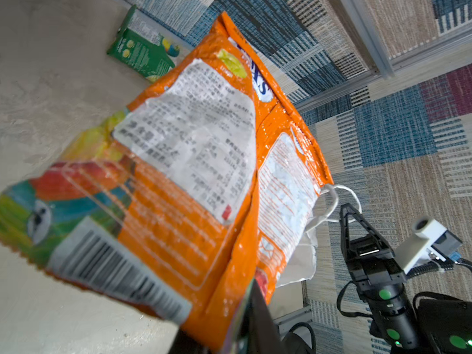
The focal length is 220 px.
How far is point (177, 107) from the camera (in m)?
0.094
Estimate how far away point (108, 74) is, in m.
0.467
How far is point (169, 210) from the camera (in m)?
0.065
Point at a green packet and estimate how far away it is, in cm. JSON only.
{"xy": [143, 46], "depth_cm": 50.2}
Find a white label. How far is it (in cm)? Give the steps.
Pixel: (90, 259)
Opposite edges: (64, 240), (166, 319)
Span in the image = sqrt((166 - 64)^2 + (319 - 240)^2) = 129 px
True span: about 3.2 cm
Depth = focal length * true span / span in the image = 220 * 3.2 / 129 = 5.5 cm
